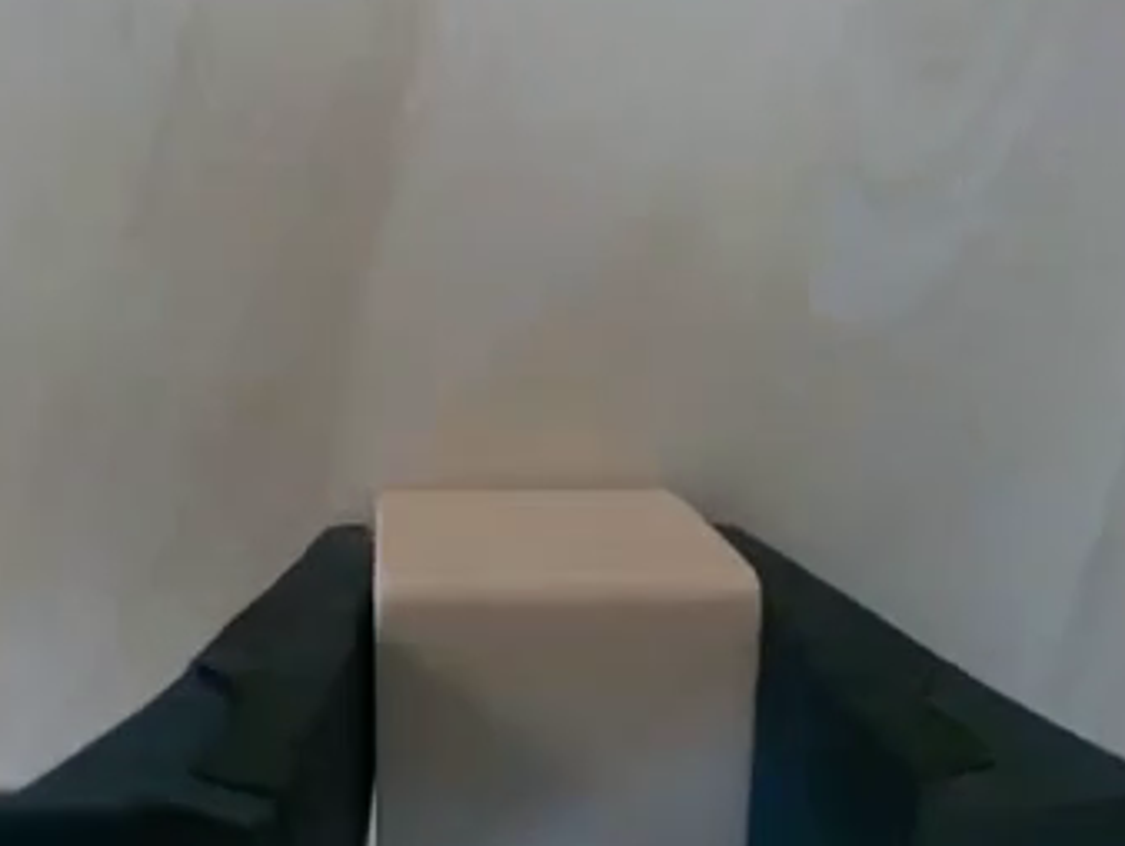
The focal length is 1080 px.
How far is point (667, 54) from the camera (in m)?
0.107
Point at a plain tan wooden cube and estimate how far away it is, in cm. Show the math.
Position in the image: (564, 594)
Endpoints: (377, 699), (750, 699)
Size in pixels = 750 - 377 = 373 px
Real size: about 3.0 cm
Distance = focal length * real size / size in pixels = 1080 * 3.0 / 373 = 8.7 cm
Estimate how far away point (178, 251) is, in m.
0.103
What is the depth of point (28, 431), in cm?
10.4
